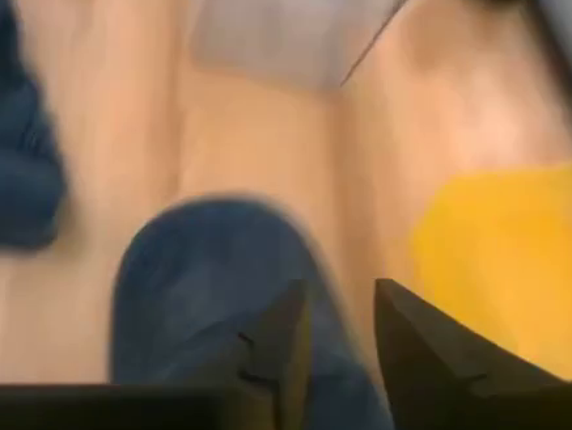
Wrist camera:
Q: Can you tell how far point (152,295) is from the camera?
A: 0.225 m
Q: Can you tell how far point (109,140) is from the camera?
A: 0.300 m
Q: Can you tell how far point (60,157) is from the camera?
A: 0.284 m
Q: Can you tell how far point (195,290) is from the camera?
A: 0.226 m
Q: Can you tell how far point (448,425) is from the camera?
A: 0.063 m
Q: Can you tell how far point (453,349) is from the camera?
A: 0.067 m
